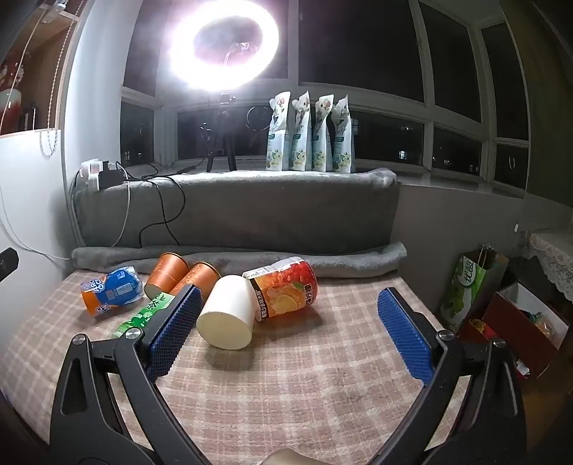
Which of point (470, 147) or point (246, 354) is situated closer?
point (246, 354)

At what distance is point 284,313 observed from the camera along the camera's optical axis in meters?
0.342

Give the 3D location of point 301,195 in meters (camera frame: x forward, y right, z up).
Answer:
(0.438, 0.027, 0.061)

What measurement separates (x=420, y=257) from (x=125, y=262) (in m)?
0.743

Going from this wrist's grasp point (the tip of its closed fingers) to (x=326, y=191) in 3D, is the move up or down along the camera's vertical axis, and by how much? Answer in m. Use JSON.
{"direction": "up", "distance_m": 0.107}

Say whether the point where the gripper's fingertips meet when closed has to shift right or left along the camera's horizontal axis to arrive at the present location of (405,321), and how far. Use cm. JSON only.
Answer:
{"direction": "right", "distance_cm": 5.1}

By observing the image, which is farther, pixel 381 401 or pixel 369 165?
pixel 369 165

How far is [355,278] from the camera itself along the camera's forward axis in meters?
0.433

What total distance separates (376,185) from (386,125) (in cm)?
97.0

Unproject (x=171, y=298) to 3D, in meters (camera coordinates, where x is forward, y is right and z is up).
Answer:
(0.278, -0.169, -0.105)

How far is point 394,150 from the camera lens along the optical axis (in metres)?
1.202

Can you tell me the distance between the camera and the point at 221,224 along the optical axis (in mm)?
448

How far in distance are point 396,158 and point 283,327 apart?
1.278 metres

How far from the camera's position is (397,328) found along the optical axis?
87mm

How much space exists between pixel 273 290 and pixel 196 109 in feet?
3.846

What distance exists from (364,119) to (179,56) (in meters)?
1.059

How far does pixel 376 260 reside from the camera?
1.387 feet

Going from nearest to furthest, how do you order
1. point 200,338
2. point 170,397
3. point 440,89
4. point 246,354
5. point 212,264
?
point 170,397, point 246,354, point 200,338, point 212,264, point 440,89

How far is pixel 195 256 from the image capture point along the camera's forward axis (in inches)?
16.74

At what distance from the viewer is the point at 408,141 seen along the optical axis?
3.880ft

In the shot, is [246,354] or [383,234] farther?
[383,234]

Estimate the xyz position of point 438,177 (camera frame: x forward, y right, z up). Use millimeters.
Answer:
(1218, 1027, 330)

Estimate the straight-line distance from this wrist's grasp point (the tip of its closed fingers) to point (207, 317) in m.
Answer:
0.169

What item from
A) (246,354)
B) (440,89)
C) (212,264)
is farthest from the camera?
(440,89)

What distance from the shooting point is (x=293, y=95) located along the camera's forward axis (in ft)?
3.378

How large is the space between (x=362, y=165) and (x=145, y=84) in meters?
1.293

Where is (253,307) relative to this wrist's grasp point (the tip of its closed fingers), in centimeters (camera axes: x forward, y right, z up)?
(15.7, -4.8, -7.4)
